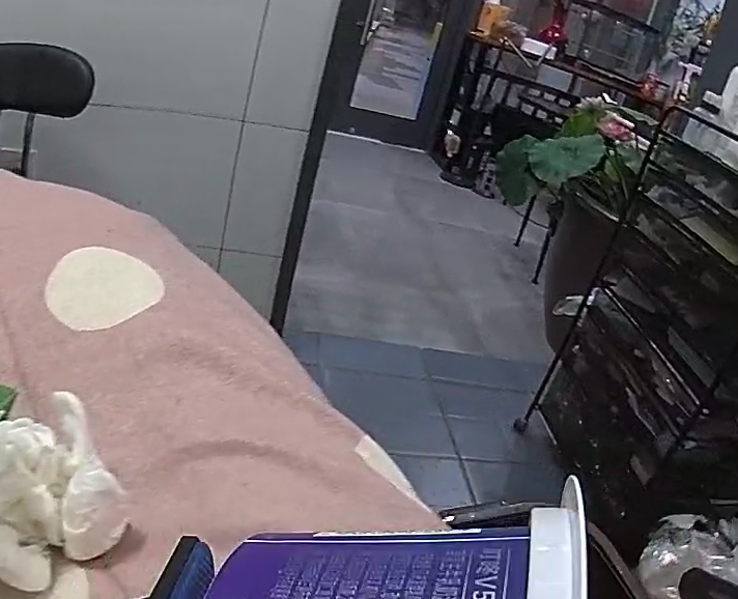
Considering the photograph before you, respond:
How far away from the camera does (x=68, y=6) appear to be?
1080 mm

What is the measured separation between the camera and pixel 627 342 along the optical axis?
1265 millimetres

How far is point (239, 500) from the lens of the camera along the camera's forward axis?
0.238 m

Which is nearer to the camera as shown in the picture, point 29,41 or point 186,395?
point 186,395

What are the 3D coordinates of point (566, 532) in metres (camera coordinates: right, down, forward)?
(0.029, 0.032, 0.083)

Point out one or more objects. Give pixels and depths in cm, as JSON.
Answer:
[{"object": "pink blanket", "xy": [181, 336], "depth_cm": 31.1}]

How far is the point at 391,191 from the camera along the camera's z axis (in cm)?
358.5

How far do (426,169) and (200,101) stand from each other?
3.100 metres

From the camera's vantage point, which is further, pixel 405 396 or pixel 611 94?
pixel 611 94

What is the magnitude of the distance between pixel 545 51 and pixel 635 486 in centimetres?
354.4

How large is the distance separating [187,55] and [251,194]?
13.24 inches

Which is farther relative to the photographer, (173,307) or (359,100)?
(359,100)

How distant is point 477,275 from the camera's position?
2.814 m

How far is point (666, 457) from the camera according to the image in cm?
105.8

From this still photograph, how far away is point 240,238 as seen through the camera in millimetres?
1402

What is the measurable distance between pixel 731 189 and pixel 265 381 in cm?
104.0

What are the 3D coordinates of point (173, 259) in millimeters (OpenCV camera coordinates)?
(-121, -27, 383)

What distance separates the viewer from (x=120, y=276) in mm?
340
